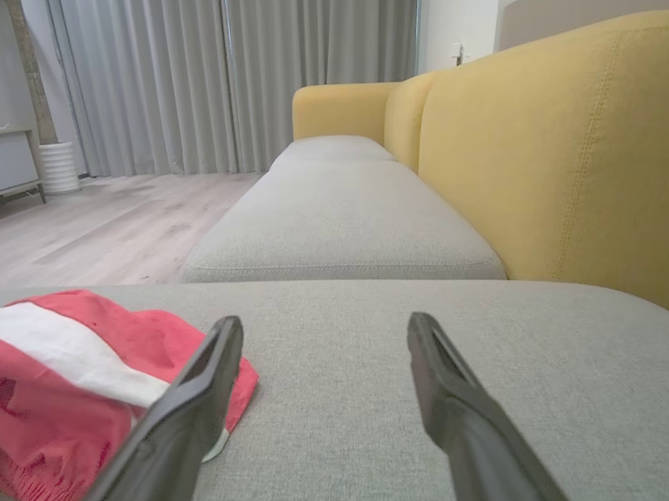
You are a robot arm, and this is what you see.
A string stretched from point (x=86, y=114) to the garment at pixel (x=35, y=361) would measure 4.31 meters.
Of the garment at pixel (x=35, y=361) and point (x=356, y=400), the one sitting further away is point (x=356, y=400).
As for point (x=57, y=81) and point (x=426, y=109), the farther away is point (x=57, y=81).
